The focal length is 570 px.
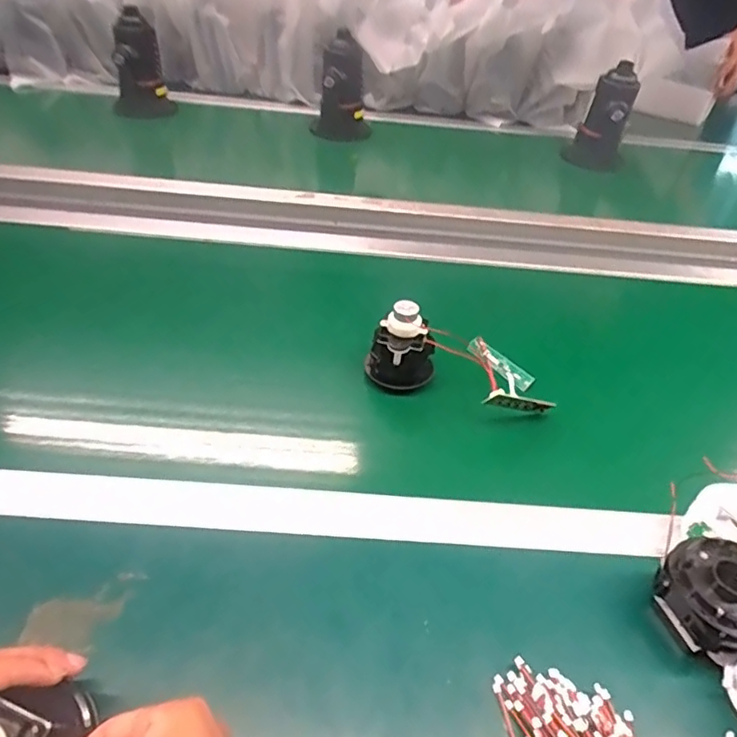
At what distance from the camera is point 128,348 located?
1156 millimetres

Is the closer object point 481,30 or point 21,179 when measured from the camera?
point 21,179

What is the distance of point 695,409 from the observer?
0.752 m

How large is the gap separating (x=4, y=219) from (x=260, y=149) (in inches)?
22.97

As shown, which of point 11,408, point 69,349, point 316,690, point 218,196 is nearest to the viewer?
point 316,690

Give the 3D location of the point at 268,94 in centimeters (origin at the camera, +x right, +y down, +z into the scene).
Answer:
(-19.2, -52.7, 110.3)

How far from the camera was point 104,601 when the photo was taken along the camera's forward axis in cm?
38.5

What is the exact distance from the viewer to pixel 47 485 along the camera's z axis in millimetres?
464

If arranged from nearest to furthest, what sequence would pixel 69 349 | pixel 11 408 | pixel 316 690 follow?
1. pixel 316 690
2. pixel 69 349
3. pixel 11 408

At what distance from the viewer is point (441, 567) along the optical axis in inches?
16.50

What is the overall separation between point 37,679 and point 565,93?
1245mm

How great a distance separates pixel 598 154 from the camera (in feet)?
3.556

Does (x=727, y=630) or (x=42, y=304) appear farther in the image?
(x=42, y=304)

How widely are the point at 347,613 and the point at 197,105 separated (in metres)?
0.966

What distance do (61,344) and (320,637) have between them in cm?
97.9

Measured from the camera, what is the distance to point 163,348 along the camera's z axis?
117.9cm

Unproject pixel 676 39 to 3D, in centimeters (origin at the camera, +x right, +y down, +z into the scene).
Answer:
(56.7, -60.5, 105.4)

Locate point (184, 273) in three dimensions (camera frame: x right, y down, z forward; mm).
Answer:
(-292, -151, 909)

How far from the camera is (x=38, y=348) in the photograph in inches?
45.05

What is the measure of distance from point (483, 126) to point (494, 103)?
0.046m

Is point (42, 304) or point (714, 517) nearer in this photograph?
point (714, 517)

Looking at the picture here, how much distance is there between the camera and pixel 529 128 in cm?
120.3

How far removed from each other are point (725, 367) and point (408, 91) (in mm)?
807
